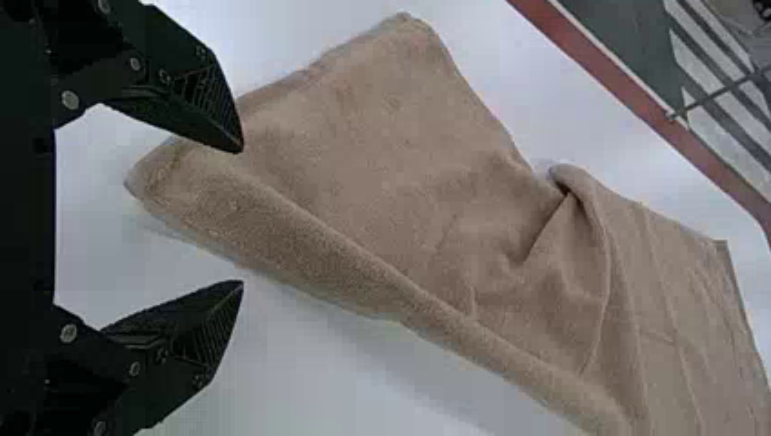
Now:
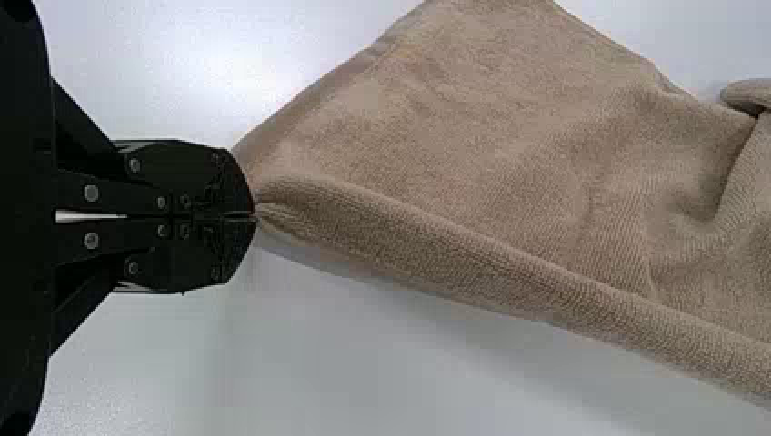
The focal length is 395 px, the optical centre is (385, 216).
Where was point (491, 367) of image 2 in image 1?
[333, 348]
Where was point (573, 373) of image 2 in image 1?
[394, 358]
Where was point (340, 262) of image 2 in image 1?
[222, 244]
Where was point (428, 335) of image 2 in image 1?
[287, 316]
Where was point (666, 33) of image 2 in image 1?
[519, 111]
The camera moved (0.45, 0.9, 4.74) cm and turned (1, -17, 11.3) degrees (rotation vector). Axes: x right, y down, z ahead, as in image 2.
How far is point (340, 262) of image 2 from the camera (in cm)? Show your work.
Match in image 1: (222, 244)
Lens distortion: small
Without the rotation = (222, 244) rotated by (-1, 17, -11.3) degrees = (355, 267)
Disparity in x = 355 − 340 = 15 px
Pixels from centre = 355 − 385 = -30 px
Depth = (focal length × move right − pixels from centre × move ahead) ÷ disparity = (395 × 0.45 − (-30) × 4.74) ÷ 15 = (177.75 − (-142.2)) ÷ 15 = 319.95 ÷ 15 = 21.3 cm
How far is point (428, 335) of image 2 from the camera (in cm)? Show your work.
Match in image 1: (287, 316)
Lens distortion: small
Without the rotation = (287, 316) rotated by (-1, 17, -11.3) degrees = (427, 327)
Disparity in y = 327 − 335 = -8 px, too small to triangulate
Depth by eye ≈ 20.7 cm
